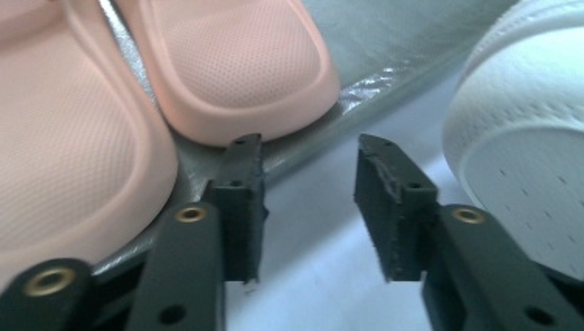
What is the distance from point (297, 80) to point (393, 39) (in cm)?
9.5

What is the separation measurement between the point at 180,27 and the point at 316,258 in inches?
4.99

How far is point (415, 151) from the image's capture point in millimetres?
167

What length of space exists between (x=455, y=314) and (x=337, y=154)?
106 millimetres

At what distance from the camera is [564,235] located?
8.8 cm

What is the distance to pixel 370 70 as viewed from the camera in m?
0.194

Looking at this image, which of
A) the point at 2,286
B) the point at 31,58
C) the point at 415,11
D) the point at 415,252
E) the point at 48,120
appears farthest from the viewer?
the point at 415,11

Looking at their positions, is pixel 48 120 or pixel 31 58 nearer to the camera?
pixel 48 120

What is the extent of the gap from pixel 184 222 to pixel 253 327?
69 mm

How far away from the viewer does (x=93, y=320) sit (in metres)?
0.059

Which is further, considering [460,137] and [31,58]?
[31,58]

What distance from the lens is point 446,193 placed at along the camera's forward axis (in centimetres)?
15.4

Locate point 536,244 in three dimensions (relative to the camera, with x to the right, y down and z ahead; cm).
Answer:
(7.1, 2.3, 9.7)

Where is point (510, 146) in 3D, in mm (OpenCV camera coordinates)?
(57, -5, 88)

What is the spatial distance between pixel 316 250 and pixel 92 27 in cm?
15.2

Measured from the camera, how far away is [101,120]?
129 millimetres

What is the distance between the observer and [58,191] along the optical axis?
111 millimetres

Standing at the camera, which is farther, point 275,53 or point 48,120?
point 275,53

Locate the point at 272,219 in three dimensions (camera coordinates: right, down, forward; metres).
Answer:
(-0.008, 0.023, 0.145)

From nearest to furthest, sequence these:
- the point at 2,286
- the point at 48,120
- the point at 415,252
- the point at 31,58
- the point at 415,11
the point at 415,252, the point at 2,286, the point at 48,120, the point at 31,58, the point at 415,11

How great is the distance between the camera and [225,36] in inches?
6.31

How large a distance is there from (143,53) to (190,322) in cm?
15.1

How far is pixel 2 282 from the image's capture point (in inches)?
4.12
